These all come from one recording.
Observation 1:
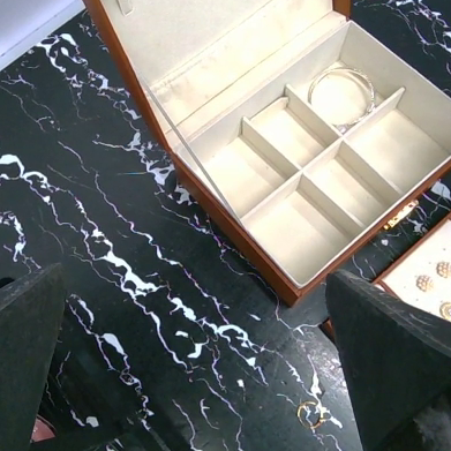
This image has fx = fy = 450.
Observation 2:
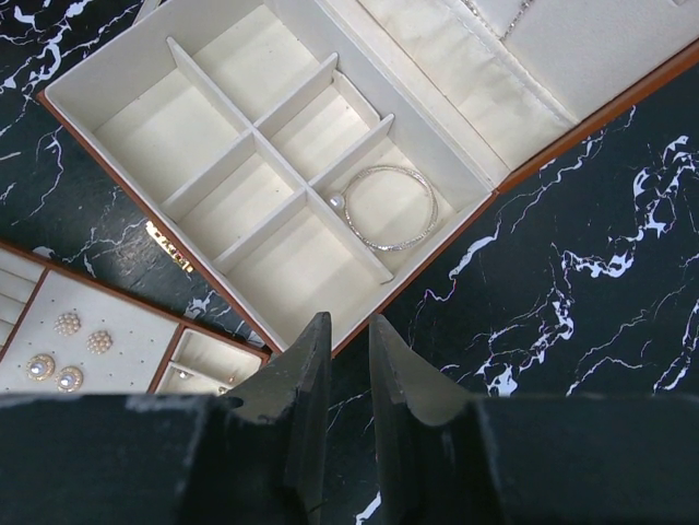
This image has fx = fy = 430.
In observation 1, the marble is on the left.
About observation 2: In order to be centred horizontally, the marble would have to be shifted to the left.
